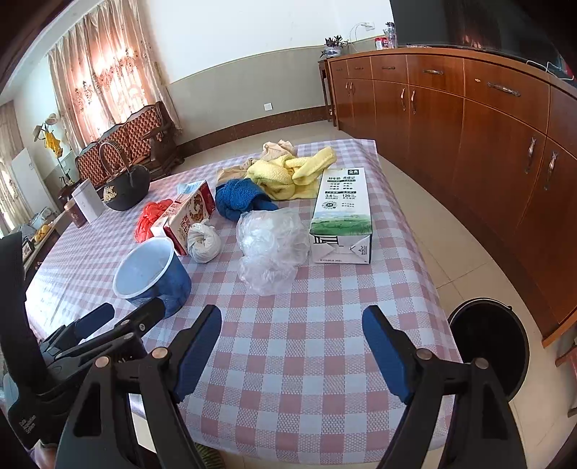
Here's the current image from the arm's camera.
ok so the point at (x=346, y=110) and the red-and-white box, which one is further away from the camera in this shot
point at (x=346, y=110)
Find a white wad. Give the pixel, then the depth in meters.
(x=203, y=241), 0.231 metres
Say the depth of the red plastic bag. [meters] Leave out the unit.
0.276
The point at (x=432, y=194) — depth in meters? Leave out the unit.
0.957
